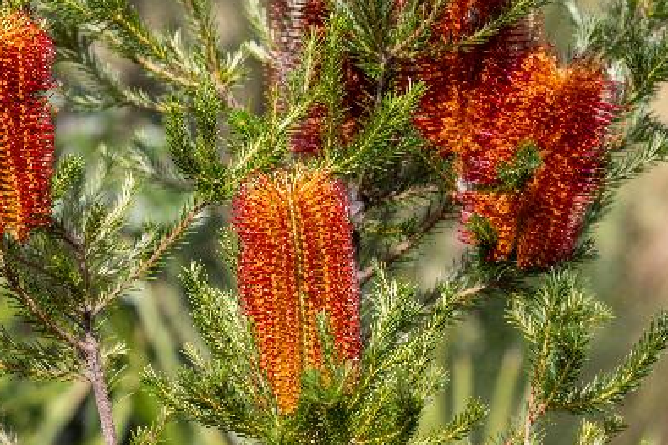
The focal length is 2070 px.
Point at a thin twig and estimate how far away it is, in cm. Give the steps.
Location: (153, 256)
Endpoints: (93, 312), (207, 203)
Size in the image = √((207 − 93)² + (312 − 203)²) = 158 px
True size ≈ 8.5 cm
Distance = focal length × true size / size in the image = 2070 × 8.5 / 158 = 111.4 cm
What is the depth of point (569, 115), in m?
1.120
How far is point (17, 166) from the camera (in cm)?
107.0
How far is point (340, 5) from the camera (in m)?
1.110
